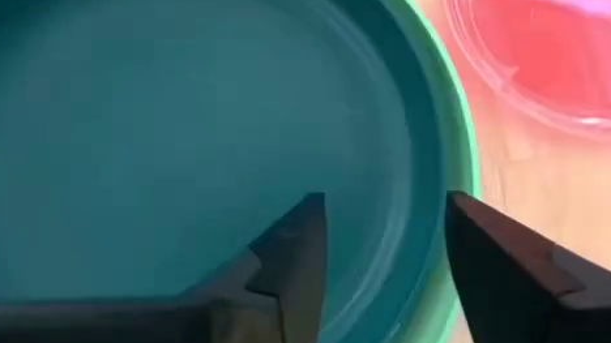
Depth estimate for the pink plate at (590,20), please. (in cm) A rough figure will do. Close to 21 centimeters.
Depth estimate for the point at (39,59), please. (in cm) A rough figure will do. Close to 18 centimeters.
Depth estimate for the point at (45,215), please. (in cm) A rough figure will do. Close to 19 centimeters.
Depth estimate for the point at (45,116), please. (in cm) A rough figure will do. Close to 18 centimeters.
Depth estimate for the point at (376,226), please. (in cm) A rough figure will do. Close to 16 centimeters.
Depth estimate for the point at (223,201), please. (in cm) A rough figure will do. Close to 17 centimeters.
